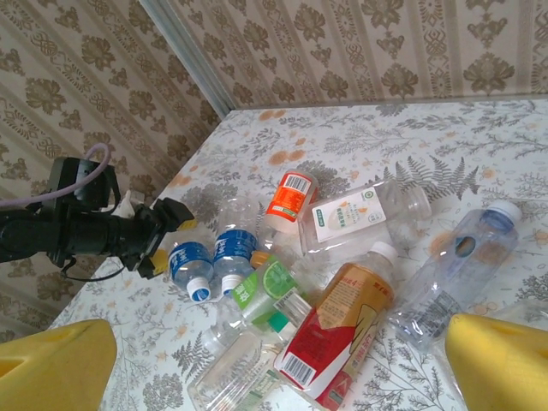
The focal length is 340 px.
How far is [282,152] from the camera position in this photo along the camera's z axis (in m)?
0.669

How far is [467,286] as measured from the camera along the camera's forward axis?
329mm

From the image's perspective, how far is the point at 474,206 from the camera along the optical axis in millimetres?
409

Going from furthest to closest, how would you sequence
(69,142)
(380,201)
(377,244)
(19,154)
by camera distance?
(69,142) > (19,154) > (380,201) > (377,244)

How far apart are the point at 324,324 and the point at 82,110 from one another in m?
0.662

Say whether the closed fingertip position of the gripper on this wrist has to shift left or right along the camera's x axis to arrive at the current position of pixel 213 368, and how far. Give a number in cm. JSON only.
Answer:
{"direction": "left", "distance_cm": 7.5}

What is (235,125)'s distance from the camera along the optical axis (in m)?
0.835

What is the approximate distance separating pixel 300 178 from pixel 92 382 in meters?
0.432

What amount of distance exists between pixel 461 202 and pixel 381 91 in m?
0.315

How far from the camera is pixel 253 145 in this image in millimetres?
736

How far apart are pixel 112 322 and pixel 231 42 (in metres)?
0.628

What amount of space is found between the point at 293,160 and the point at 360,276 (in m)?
0.333

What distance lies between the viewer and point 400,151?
1.725 feet

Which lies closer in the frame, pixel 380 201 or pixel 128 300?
pixel 380 201

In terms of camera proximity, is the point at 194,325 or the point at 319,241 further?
the point at 194,325

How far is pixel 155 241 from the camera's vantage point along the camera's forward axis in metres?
0.501

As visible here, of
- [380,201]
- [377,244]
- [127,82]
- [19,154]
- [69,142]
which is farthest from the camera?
[127,82]

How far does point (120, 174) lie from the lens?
0.773 metres

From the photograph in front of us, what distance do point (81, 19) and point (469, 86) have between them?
74.2 centimetres

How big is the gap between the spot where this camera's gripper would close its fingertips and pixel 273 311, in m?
0.312

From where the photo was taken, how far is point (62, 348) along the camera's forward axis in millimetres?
73

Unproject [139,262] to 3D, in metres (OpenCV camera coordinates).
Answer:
(-0.211, 0.088, 0.515)

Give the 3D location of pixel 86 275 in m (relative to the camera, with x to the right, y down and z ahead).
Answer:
(-0.430, 0.159, 0.751)

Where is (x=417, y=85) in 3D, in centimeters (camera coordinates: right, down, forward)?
(25.2, -21.5, 59.3)

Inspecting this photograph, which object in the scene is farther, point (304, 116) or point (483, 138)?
point (304, 116)

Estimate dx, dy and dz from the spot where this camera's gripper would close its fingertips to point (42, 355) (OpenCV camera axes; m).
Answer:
(-0.050, -0.004, -0.024)

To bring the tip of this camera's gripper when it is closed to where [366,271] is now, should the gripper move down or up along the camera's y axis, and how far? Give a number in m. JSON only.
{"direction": "down", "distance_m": 0.034}
